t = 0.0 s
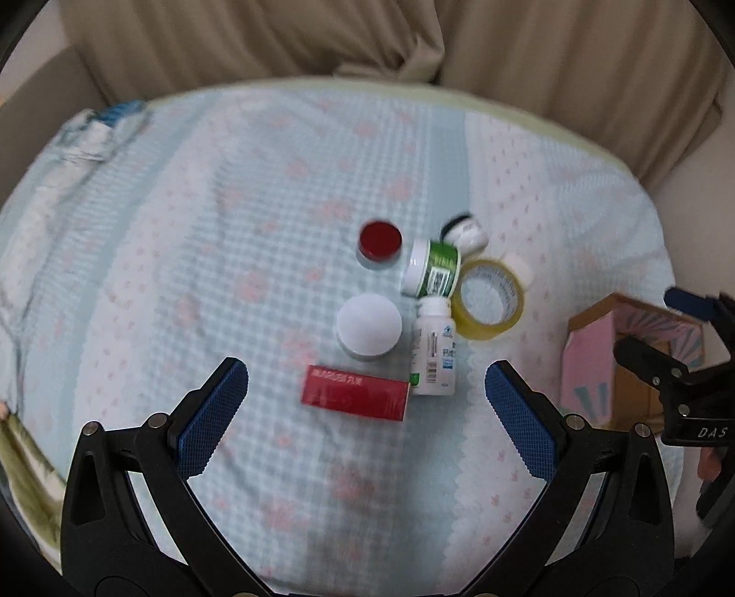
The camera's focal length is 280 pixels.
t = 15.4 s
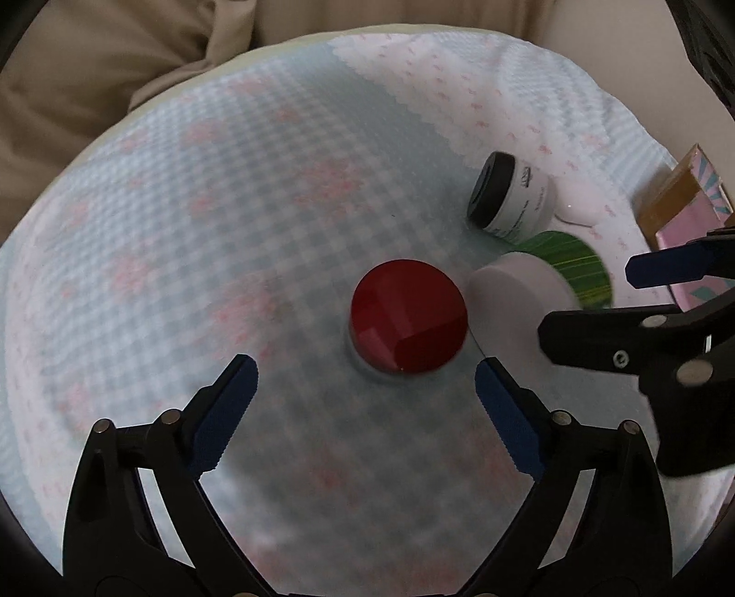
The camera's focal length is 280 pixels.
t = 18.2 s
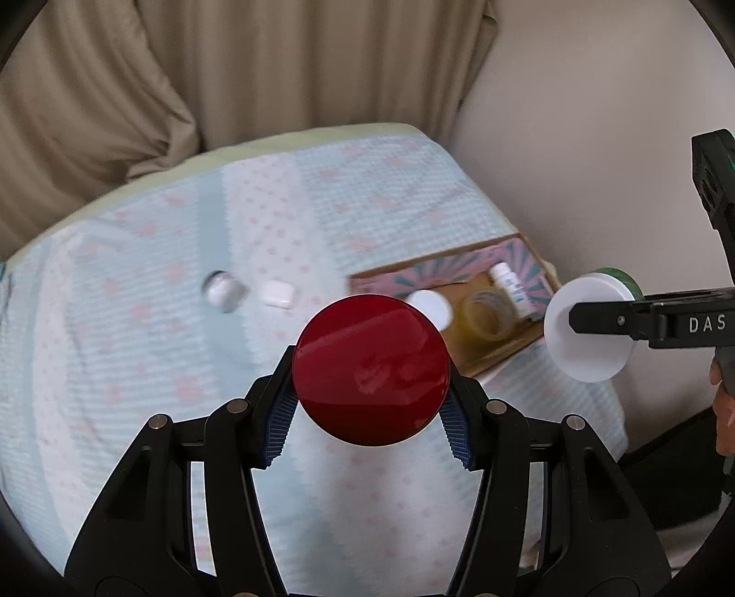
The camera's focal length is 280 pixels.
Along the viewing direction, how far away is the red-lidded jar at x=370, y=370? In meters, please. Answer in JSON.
{"result_m": 0.087}

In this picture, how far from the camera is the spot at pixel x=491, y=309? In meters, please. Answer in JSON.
{"result_m": 0.447}

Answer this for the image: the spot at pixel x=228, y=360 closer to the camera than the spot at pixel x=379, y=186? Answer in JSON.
{"result": true}

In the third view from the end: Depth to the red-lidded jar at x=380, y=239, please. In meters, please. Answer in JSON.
{"result_m": 0.322}

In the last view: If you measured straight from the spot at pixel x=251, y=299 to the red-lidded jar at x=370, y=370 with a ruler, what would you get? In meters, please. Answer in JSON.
{"result_m": 0.398}

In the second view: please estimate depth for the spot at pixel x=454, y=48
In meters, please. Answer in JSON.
{"result_m": 0.312}

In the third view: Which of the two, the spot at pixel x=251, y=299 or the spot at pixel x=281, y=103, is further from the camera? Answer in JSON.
{"result": "spot at pixel x=281, y=103"}

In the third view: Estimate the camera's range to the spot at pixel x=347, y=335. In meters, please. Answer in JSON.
{"result_m": 0.092}

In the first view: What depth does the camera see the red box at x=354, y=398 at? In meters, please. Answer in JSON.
{"result_m": 0.245}

